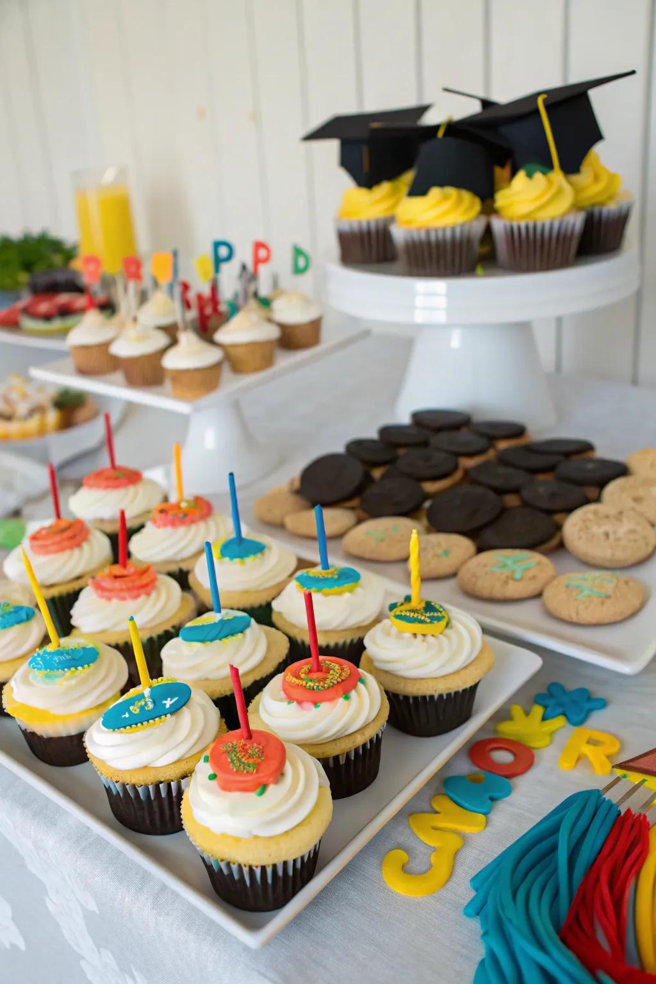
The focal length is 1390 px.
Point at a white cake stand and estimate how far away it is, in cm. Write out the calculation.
Position in the image: (479, 328)
Endpoints: (332, 305), (639, 284)
Apparent size = √((639 − 332)² + (305 − 284)²) = 308 px
True size ≈ 23.9 cm
Distance = focal length × true size ÷ apparent size = 1390 × 23.9 ÷ 308 = 107.9 cm
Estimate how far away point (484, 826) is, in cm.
72.4
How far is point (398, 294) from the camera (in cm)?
104.9
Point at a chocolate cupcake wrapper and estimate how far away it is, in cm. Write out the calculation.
Position in the image: (261, 881)
Endpoints: (211, 885), (312, 874)
Apparent size = √((312 − 211)² + (885 − 874)²) = 102 px
True size ≈ 4.9 cm
Distance = focal length × true size ÷ apparent size = 1390 × 4.9 ÷ 102 = 66.8 cm
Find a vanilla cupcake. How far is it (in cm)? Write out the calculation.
Position in the image: (257, 818)
Endpoints: (253, 729), (261, 910)
Apparent size = √((261 − 253)² + (910 − 729)²) = 181 px
True size ≈ 8.7 cm
Distance = focal length × true size ÷ apparent size = 1390 × 8.7 ÷ 181 = 66.8 cm
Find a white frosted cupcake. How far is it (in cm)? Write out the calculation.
Position in the image: (152, 752)
Endpoints: (126, 824), (177, 681)
Apparent size = √((177 − 126)² + (824 − 681)²) = 152 px
True size ≈ 7.8 cm
Distance = focal length × true size ÷ apparent size = 1390 × 7.8 ÷ 152 = 71.3 cm
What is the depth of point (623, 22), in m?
1.18
